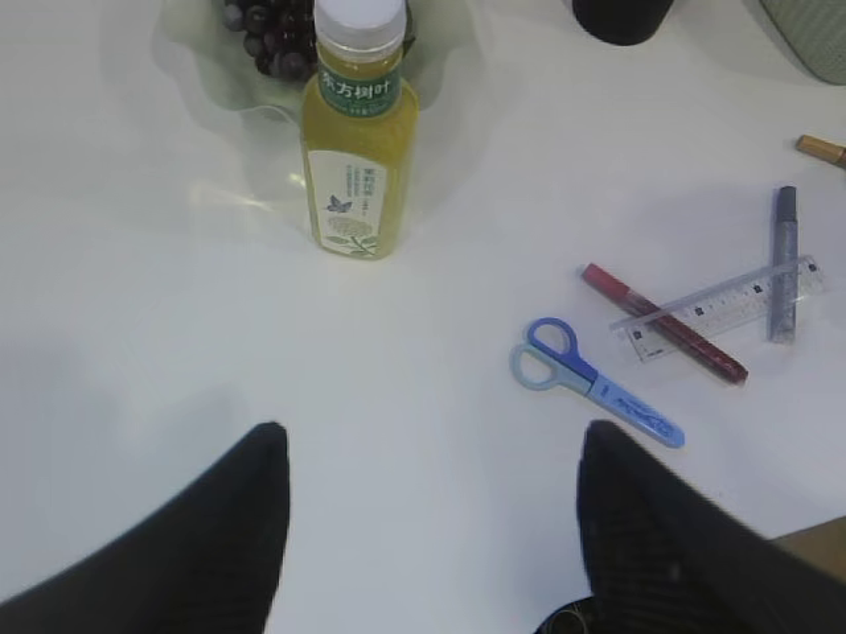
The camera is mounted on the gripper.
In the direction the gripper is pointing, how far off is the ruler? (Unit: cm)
33 cm
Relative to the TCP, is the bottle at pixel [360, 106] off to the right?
no
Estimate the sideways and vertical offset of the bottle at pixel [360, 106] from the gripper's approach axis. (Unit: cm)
left by 3 cm and up by 4 cm
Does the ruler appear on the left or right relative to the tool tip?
right
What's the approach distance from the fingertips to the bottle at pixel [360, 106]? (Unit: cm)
23 cm
